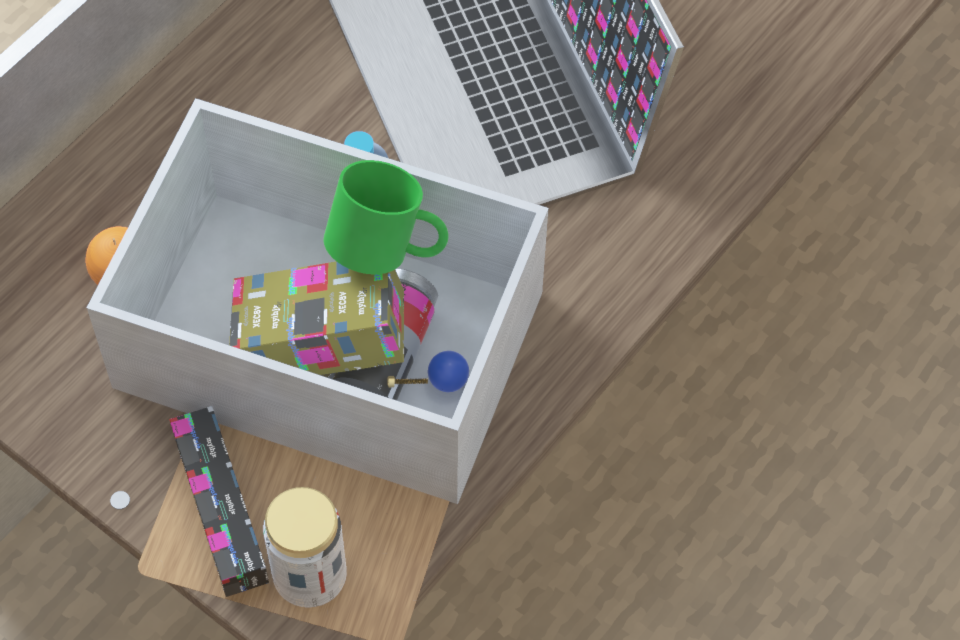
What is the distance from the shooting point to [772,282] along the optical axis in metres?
2.997

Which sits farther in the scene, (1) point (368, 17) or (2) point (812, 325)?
(2) point (812, 325)

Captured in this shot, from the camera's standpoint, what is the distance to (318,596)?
6.585 feet

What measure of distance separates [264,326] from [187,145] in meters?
0.209

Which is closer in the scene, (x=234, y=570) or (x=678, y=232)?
(x=234, y=570)

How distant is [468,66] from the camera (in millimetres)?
2335

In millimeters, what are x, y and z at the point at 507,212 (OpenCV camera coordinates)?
(27, -107, 2075)

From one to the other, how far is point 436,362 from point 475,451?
10.1 cm

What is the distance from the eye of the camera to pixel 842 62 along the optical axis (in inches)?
92.80

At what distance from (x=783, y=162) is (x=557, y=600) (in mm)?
755

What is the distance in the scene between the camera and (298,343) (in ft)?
6.692

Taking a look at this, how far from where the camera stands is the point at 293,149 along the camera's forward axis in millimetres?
2118

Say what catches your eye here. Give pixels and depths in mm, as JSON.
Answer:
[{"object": "box", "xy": [320, 318], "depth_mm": 2045}, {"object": "bolt", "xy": [405, 381], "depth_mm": 2081}]

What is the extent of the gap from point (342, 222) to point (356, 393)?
0.579 ft

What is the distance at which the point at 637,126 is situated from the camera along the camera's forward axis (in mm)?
2228

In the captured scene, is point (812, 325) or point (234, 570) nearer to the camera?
point (234, 570)

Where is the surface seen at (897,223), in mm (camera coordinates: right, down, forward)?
(612, -141, 3047)

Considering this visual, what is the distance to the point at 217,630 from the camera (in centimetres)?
273.4
